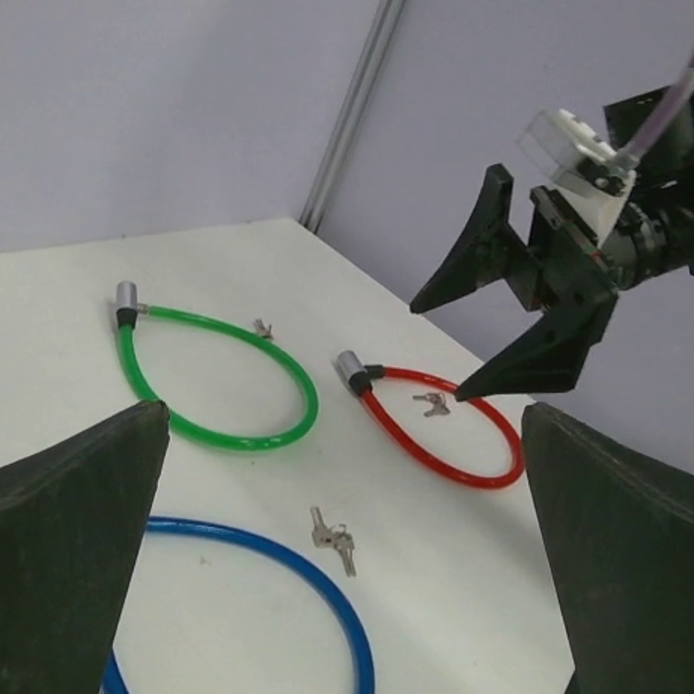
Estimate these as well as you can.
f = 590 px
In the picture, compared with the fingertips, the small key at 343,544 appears lower.
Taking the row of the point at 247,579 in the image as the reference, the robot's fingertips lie above it.
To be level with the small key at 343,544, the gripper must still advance 10.7 cm.
